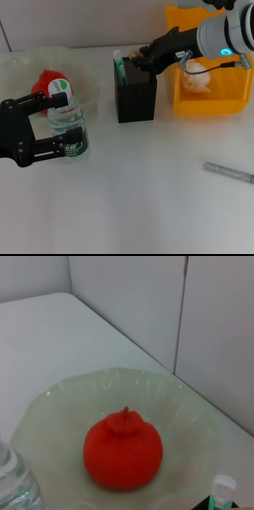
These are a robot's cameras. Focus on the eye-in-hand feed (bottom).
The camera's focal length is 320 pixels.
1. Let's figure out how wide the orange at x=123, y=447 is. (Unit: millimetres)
Looks like 83 mm.
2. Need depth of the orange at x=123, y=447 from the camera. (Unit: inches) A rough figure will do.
About 13 in from the camera.
